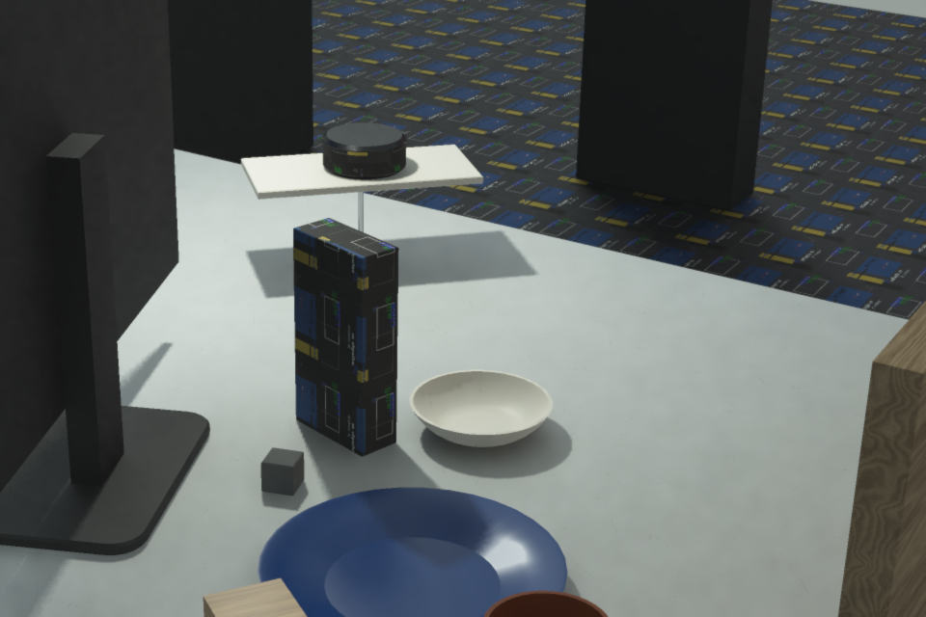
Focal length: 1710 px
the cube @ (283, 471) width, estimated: 0.03 m
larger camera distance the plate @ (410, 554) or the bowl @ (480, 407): the bowl
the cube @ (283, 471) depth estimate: 1.34 m
